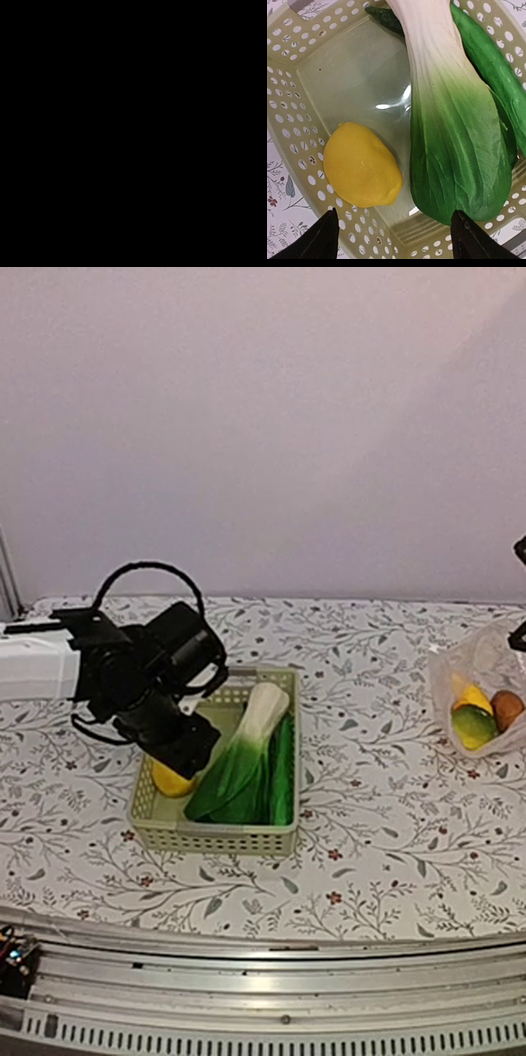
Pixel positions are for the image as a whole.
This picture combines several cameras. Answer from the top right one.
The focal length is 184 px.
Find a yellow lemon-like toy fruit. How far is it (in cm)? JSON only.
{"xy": [362, 171], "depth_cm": 14.3}
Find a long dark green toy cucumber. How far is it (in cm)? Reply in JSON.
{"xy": [509, 103], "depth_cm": 13.5}
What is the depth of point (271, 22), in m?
0.122
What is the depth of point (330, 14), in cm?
15.8
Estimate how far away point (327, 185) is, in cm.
14.9
